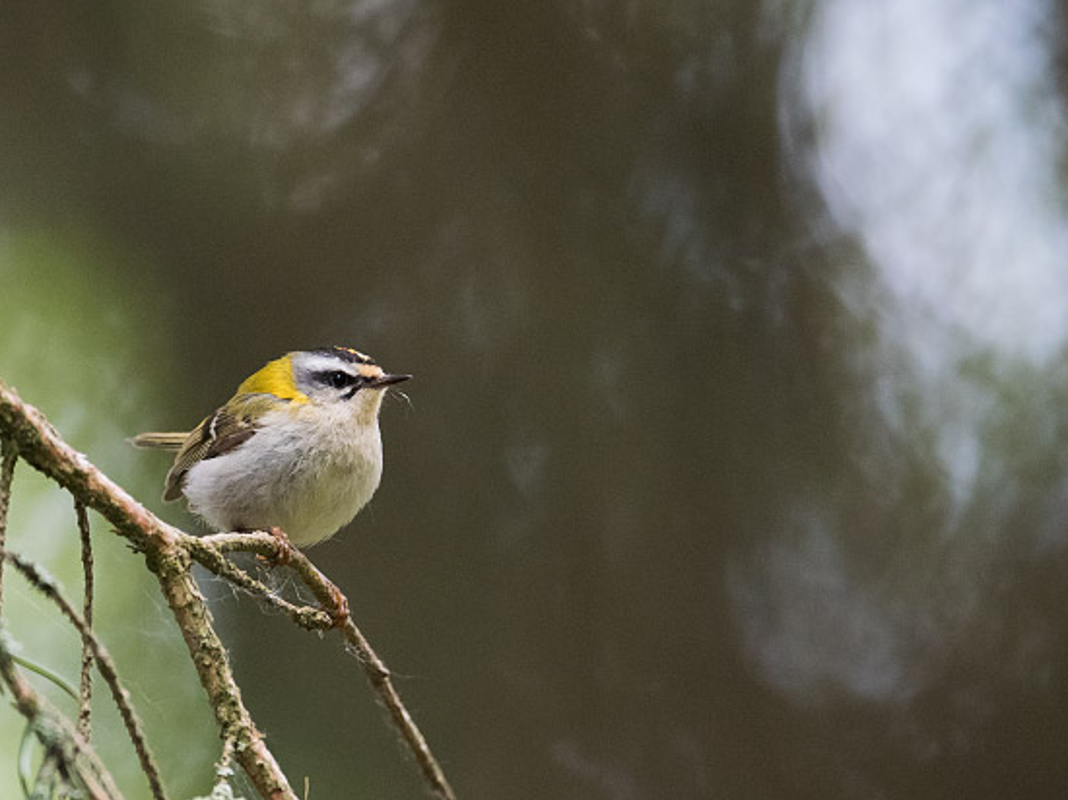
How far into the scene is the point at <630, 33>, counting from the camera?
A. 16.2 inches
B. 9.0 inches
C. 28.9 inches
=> A
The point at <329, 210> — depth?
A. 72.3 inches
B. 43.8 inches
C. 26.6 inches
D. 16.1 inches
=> D
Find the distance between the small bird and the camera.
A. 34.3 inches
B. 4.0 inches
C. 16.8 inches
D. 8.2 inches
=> C
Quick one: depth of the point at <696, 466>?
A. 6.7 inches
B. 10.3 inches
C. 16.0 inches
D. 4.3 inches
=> C
